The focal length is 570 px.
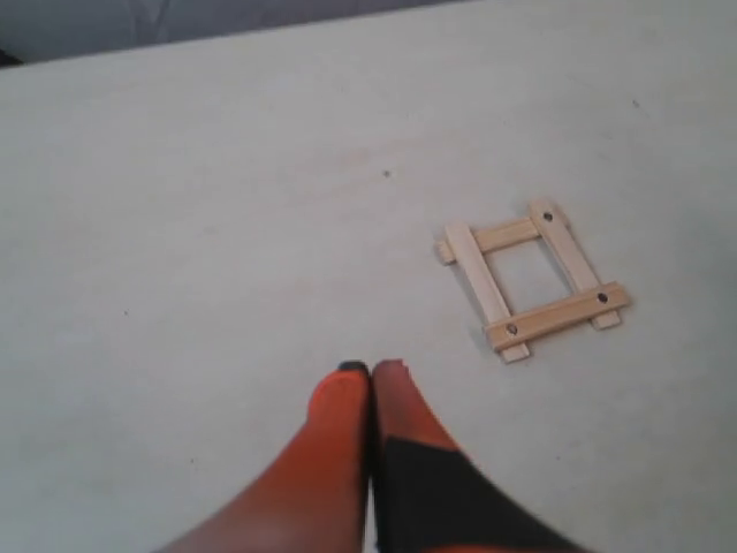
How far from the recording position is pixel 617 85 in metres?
0.55

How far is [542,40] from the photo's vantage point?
0.58m

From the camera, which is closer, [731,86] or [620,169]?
[620,169]

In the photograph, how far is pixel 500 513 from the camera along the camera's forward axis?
0.07m

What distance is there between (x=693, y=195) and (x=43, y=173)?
1.720ft

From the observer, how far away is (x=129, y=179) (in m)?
0.44

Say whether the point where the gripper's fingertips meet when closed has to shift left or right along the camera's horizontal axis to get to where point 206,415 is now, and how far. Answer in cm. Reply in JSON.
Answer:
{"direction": "left", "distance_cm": 10.1}

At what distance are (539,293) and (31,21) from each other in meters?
0.59

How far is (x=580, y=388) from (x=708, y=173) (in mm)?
252

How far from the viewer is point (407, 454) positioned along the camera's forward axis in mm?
81

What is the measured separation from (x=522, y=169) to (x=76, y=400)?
373 mm

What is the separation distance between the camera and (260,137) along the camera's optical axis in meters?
0.47

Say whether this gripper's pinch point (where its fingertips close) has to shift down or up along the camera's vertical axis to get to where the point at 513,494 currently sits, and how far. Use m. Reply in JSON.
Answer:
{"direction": "down", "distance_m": 0.115}

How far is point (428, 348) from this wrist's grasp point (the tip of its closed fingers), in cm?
27.5

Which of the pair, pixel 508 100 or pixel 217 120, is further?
pixel 508 100

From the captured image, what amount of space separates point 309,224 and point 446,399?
164 millimetres

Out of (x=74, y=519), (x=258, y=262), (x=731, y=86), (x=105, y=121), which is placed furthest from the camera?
(x=731, y=86)

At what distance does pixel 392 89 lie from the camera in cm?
51.9

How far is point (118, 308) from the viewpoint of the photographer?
0.38 m

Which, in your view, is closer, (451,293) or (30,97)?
(451,293)

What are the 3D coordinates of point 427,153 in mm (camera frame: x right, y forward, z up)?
(52, 482, 82)

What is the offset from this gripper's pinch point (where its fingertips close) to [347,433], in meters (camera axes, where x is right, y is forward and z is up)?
(-0.005, -0.033, 0.004)

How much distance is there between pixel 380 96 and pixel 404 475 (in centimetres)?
46.8

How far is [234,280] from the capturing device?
40.2cm

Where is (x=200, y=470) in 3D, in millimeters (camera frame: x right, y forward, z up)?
(-98, 335, -129)

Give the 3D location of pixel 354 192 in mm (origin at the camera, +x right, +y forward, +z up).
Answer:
(-11, 453, 46)

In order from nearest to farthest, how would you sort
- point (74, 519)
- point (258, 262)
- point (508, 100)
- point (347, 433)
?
1. point (347, 433)
2. point (74, 519)
3. point (258, 262)
4. point (508, 100)
